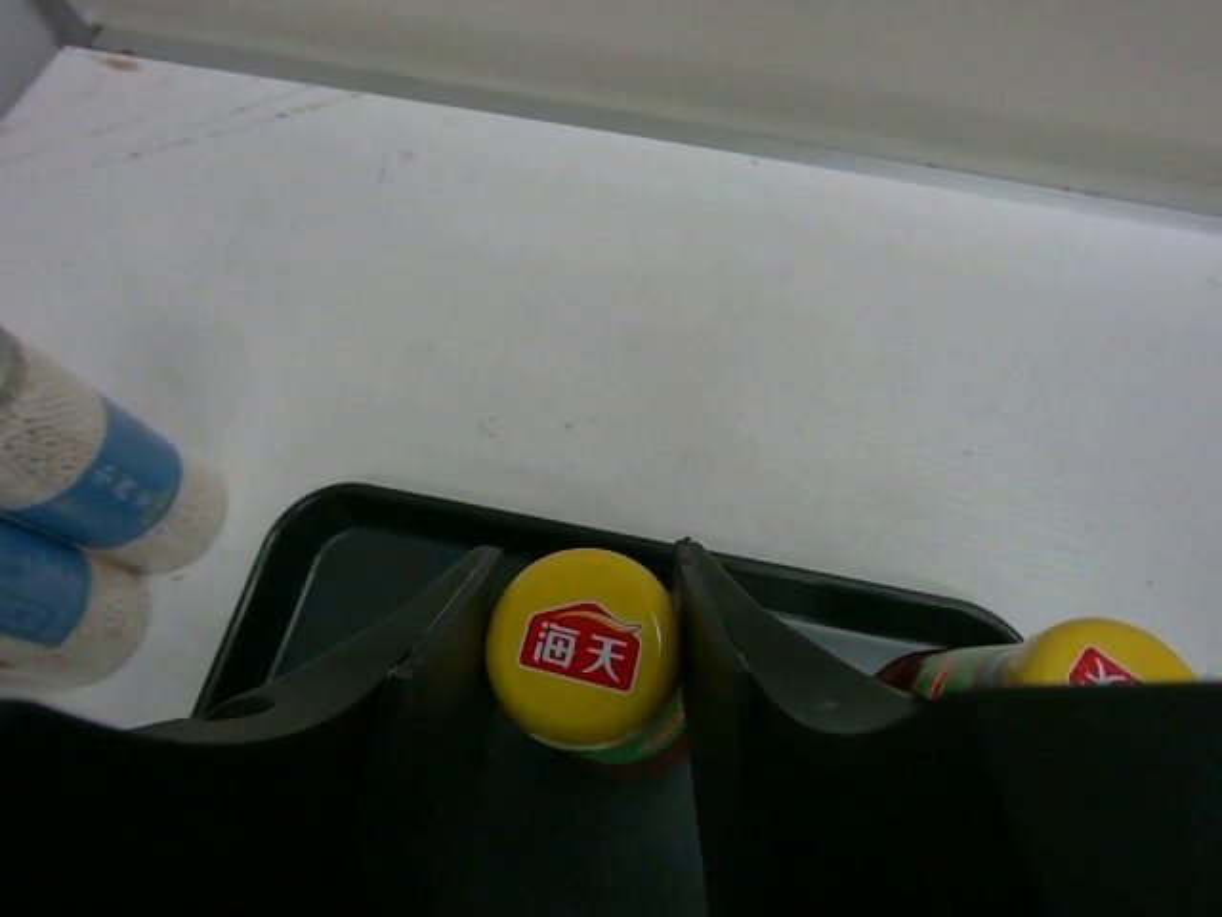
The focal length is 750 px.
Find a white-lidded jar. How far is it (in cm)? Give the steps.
Position in the image: (90, 476)
Edge pixels: (40, 530), (123, 409)
Span in pixels = sqrt((123 - 40)^2 + (530 - 409)^2) = 147 px
Actual span ≈ 5.8 cm
Distance = focal length * actual span / span in pixels = 750 * 5.8 / 147 = 29.6 cm
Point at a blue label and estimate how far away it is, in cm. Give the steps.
Position in the image: (125, 491)
Edge pixels: (64, 537), (153, 433)
Span in pixels = sqrt((153 - 64)^2 + (537 - 433)^2) = 137 px
Actual span ≈ 5.5 cm
Distance = focal length * actual span / span in pixels = 750 * 5.5 / 137 = 30.1 cm
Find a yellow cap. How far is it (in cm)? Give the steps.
Position in the image: (583, 631)
Edge pixels: (582, 549), (582, 747)
Span in pixels = 747 - 549 = 198 px
Actual span ≈ 3.1 cm
Distance = focal length * actual span / span in pixels = 750 * 3.1 / 198 = 11.7 cm
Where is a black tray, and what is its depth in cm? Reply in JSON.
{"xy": [579, 841], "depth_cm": 30.5}
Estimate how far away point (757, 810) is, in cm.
6.6
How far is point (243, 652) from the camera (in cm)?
33.2
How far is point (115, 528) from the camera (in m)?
0.320
